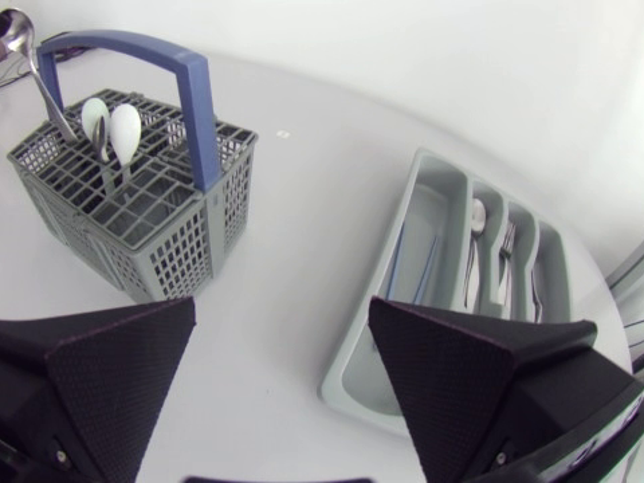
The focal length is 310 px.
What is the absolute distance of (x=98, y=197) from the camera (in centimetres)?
17.0

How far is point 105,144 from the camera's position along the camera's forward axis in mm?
179

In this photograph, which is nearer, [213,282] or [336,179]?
[213,282]

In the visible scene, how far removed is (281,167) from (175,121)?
19.0cm

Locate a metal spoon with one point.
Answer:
[19,32]

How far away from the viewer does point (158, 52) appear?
12.4 centimetres

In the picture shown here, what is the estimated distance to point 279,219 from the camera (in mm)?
350

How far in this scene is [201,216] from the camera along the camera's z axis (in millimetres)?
205

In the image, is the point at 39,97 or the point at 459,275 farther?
the point at 39,97

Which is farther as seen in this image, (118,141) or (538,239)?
(538,239)

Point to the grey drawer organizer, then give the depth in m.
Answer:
(472,281), 0.343 m

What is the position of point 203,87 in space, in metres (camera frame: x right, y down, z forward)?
(-0.064, -0.085, 0.144)

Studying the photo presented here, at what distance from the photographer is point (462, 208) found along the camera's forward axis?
369 millimetres

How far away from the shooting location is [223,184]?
21.0cm

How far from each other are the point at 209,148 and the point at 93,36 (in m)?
0.123

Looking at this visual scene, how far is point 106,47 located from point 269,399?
0.945 feet

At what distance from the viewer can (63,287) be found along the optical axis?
0.226 metres

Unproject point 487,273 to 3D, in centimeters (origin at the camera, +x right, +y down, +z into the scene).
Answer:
(21.1, 4.2, 34.5)

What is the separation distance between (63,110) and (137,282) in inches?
8.52
